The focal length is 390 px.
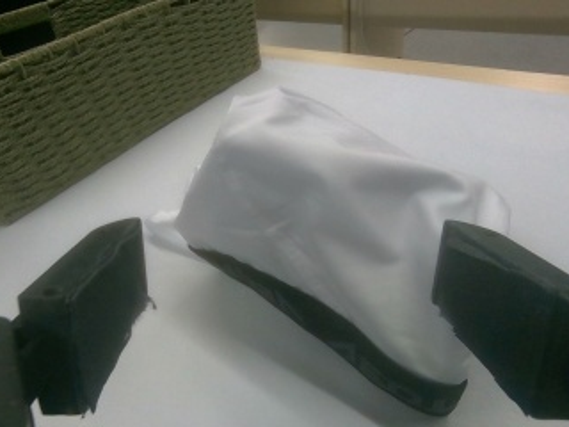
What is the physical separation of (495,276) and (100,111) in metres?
0.38

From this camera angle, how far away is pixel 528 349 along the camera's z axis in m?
0.08

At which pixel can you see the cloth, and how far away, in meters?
(290, 312), 0.211 meters

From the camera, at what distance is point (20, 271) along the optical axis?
278 millimetres

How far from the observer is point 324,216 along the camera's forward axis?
162mm

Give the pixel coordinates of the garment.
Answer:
(322, 214)

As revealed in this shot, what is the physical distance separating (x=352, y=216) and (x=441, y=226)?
0.03 meters

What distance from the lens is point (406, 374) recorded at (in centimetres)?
16.5

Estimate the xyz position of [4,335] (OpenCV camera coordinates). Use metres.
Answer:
(-0.045, 0.020, 0.058)

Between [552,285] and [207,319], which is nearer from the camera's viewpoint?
[552,285]

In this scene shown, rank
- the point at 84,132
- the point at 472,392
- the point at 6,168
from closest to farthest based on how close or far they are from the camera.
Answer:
the point at 472,392 < the point at 6,168 < the point at 84,132

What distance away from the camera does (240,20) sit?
1.567ft

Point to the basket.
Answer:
(72, 88)

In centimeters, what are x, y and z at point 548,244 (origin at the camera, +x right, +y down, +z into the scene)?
(16.3, 1.9, 25.2)

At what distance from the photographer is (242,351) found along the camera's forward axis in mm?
213

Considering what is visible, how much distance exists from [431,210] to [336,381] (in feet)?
0.33

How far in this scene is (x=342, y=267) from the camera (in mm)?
166

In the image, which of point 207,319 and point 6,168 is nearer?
point 207,319

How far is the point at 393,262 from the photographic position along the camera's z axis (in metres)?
0.16

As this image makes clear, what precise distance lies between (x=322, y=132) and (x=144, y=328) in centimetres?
16.0
